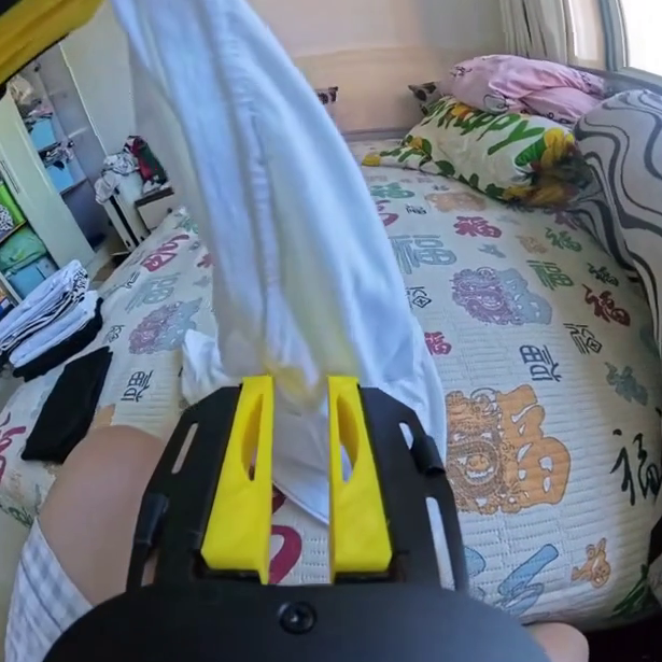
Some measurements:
**How far does the camera sit from point (402, 579) in inches? No need to be exact.**
2 inches

**Find the bed. Give the pixel, then the depth in inches.**
(538, 377), 15 inches

**Can you tell how far point (476, 491) is from the camera in inches? No need to be exact.**
12 inches

